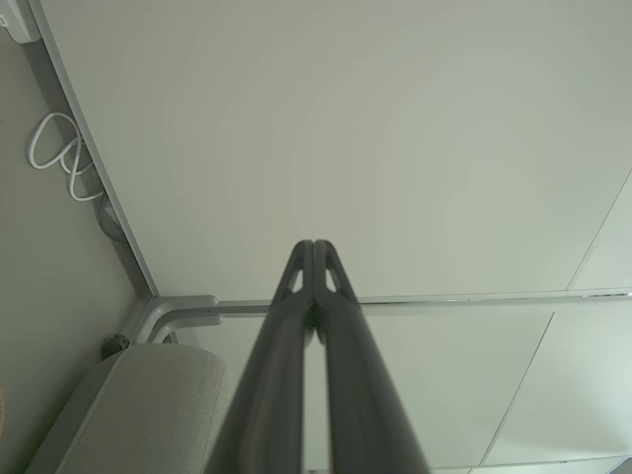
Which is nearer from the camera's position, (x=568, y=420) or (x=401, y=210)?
(x=401, y=210)

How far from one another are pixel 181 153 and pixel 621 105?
2.996ft

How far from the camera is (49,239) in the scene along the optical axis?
2.109 feet

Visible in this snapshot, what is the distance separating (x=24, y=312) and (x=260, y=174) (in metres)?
0.51

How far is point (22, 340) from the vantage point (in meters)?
0.58

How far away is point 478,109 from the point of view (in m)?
0.62

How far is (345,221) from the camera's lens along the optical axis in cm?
77.9

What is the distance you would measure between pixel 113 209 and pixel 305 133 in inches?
19.33

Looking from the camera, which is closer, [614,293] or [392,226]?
[392,226]

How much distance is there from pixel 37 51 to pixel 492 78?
89.0cm

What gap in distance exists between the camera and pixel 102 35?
0.55 metres

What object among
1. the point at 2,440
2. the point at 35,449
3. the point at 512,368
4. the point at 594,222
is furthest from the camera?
the point at 512,368

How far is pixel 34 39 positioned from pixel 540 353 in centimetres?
155.0

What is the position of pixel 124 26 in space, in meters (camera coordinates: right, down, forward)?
(-0.336, -0.370, 0.543)

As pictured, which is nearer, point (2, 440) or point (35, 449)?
point (2, 440)

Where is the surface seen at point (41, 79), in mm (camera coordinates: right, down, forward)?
(-550, -314, 619)

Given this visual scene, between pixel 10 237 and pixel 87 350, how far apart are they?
319 millimetres

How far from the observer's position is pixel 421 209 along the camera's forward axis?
75.7 cm

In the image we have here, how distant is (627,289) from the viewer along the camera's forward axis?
911 mm

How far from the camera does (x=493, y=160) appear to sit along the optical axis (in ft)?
2.24

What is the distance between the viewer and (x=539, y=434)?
1376 millimetres

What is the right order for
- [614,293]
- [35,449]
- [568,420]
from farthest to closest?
[568,420] → [614,293] → [35,449]

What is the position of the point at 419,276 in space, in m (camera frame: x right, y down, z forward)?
(0.286, 0.107, 0.879)
